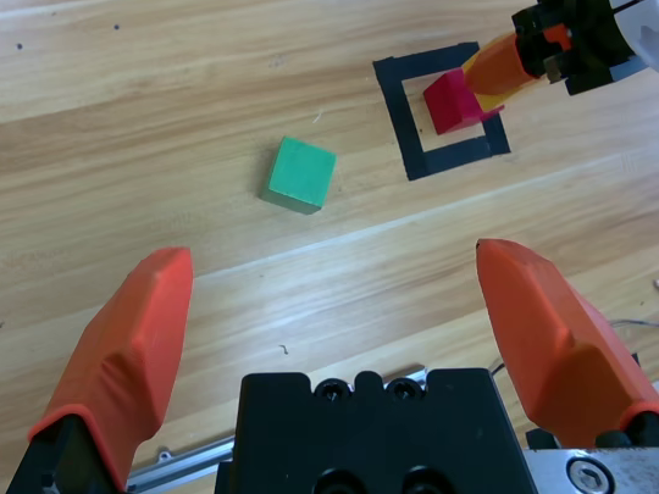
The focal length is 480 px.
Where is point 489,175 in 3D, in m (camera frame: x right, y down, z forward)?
(0.137, -0.062, 0.416)

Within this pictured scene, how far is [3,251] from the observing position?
31.1 cm

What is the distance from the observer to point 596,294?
0.436 metres

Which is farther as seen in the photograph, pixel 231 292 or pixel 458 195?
pixel 458 195

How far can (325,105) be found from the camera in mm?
380

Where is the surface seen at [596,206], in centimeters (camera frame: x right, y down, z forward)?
(24.1, -3.7, 44.3)

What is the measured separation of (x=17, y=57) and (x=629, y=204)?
522mm

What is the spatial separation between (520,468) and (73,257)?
12.88 inches

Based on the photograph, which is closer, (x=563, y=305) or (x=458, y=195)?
(x=563, y=305)

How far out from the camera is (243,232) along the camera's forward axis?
1.168 feet

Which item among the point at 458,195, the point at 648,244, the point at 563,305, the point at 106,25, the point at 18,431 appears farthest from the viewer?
the point at 648,244

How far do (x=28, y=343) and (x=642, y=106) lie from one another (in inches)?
22.09

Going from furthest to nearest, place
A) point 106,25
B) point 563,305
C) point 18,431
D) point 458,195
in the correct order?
point 458,195, point 106,25, point 18,431, point 563,305

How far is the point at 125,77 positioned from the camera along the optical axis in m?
0.340

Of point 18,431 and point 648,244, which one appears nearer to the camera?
point 18,431

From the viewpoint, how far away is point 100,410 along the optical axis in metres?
0.083

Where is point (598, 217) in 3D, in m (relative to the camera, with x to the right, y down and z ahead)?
(0.243, -0.027, 0.443)

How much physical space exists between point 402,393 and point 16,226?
326 mm

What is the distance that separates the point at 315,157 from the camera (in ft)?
1.091

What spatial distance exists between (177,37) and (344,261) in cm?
21.3

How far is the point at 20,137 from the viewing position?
318 mm

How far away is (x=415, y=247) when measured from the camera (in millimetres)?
393

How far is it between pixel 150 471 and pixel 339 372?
14.8 cm
